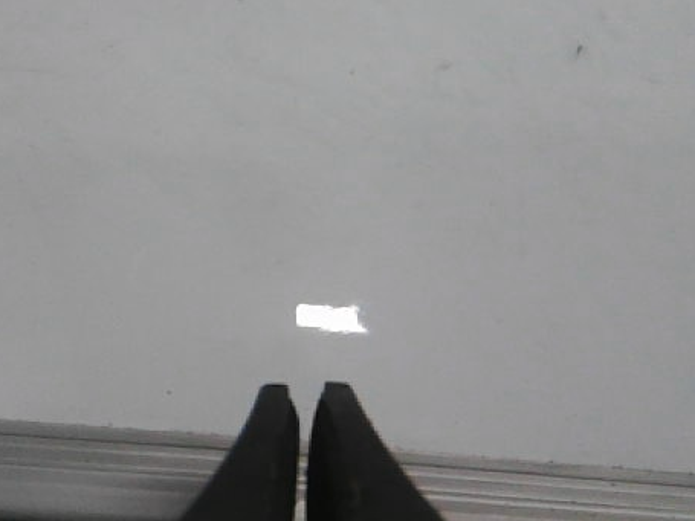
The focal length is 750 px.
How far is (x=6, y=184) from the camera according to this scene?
0.164 meters

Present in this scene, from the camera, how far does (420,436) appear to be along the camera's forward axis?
171 millimetres

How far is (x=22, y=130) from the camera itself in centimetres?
16.4

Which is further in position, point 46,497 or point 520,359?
point 520,359

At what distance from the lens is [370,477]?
3.43 inches

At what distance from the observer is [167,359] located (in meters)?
0.167

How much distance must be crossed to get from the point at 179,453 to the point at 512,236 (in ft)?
0.289

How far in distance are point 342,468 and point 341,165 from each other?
93mm

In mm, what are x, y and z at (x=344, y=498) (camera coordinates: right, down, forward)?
(0, 26, 83)

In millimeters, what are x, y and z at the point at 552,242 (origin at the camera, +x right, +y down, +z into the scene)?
(46, -4, 173)

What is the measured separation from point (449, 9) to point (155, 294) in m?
0.093

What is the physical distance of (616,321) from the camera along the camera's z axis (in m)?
0.174

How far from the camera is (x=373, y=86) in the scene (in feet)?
0.558

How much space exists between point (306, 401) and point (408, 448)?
71 mm

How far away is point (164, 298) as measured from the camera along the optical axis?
0.166 metres

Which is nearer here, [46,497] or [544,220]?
[46,497]

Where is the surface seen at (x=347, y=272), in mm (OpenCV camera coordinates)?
(0, 3, 170)

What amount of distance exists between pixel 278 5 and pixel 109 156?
2.02 inches

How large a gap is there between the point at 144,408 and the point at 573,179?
0.358 feet

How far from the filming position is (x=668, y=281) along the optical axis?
6.94 inches
